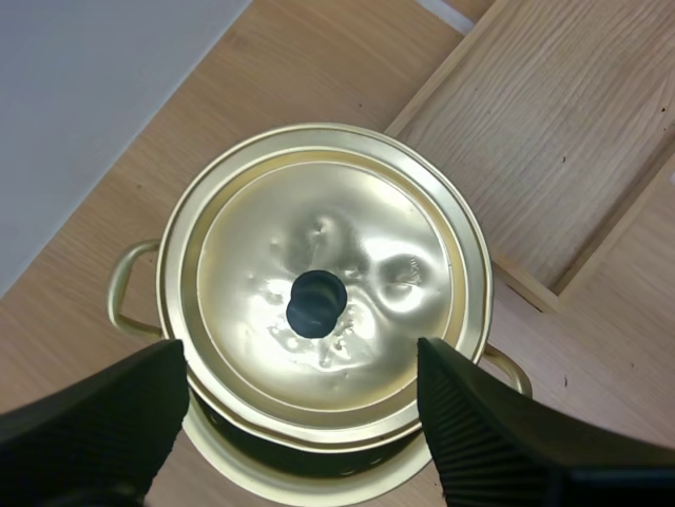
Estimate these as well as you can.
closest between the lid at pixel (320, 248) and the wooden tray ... lid
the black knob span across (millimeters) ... 24
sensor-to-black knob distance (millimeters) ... 181
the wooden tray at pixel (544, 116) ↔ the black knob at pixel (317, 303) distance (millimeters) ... 213
